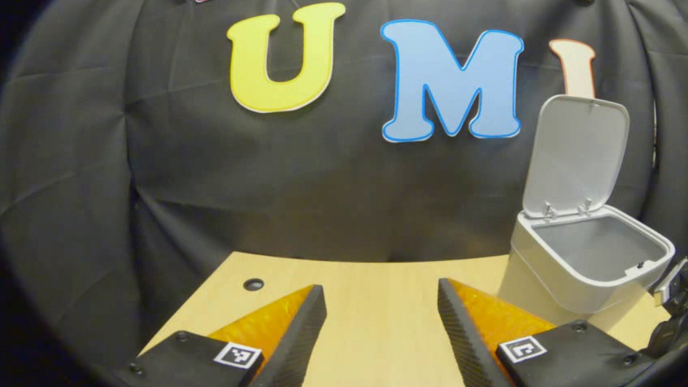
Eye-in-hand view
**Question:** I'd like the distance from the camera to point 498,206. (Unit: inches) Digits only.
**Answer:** 23.5

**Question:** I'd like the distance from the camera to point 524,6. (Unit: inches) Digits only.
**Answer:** 15.5

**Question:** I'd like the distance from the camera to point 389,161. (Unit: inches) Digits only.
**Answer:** 23.6

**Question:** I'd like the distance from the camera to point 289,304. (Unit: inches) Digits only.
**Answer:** 4.9

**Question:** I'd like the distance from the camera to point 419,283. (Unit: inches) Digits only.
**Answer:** 24.8

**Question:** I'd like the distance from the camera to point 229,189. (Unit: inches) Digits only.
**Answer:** 26.7

